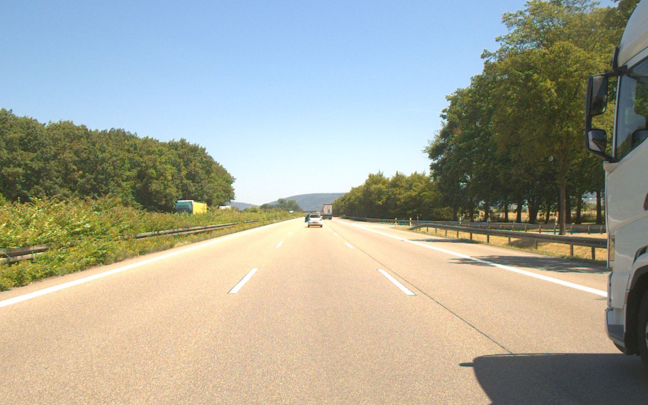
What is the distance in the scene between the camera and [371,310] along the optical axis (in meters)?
10.7

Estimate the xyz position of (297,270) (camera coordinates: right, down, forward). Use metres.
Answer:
(-0.73, 1.77, 18.15)

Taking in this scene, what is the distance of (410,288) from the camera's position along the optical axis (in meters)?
13.9

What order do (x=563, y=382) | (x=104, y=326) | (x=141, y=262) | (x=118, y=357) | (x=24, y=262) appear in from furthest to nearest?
(x=141, y=262), (x=24, y=262), (x=104, y=326), (x=118, y=357), (x=563, y=382)

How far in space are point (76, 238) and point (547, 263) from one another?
46.9ft

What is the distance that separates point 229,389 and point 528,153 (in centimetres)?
3564

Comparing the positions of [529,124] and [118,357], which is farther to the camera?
[529,124]

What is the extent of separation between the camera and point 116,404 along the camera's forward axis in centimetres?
536

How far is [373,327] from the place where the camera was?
29.9 ft

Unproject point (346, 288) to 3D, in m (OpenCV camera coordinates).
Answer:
(0.47, 1.71, 13.89)

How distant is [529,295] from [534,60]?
2691 centimetres

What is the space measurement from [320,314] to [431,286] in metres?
4.70

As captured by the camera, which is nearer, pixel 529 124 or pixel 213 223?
pixel 529 124

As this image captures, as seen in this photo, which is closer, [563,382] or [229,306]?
[563,382]

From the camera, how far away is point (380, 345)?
7.83 m

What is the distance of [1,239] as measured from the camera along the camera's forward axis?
14.1 metres

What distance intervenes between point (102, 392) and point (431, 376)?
3.01m

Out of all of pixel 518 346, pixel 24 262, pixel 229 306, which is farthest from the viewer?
pixel 24 262

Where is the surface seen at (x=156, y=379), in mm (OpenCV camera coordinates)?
(-1533, 1546, 6089)

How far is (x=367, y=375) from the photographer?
20.9ft

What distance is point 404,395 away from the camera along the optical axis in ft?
18.7

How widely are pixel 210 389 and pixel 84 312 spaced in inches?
211

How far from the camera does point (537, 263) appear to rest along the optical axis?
21132mm
